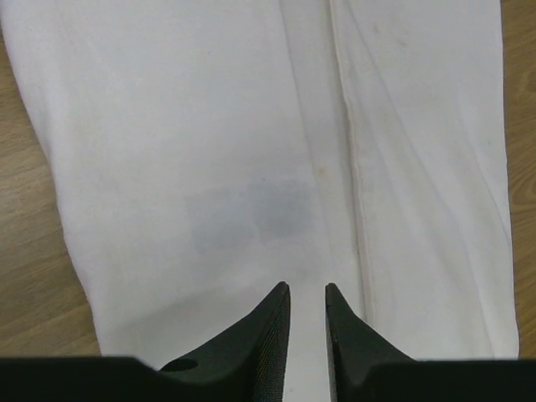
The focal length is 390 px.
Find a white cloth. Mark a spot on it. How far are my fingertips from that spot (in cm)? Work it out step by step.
Where the fingertips would meet: at (305, 292), depth ≈ 14.9 cm
White cloth: at (243, 146), depth ≈ 18.7 cm
Ahead = object depth - fingertip depth = 18.7 - 14.9 = 3.8 cm
Right of the fingertips ≈ -3.2 cm
Down from the fingertips ≈ -6.5 cm
Distance = sqrt(ahead^2 + right^2 + down^2) = sqrt(3.8^2 + (-3.2)^2 + (-6.5)^2) = 8.2 cm
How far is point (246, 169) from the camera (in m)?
0.190
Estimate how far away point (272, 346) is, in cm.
9.5
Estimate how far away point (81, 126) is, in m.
0.158
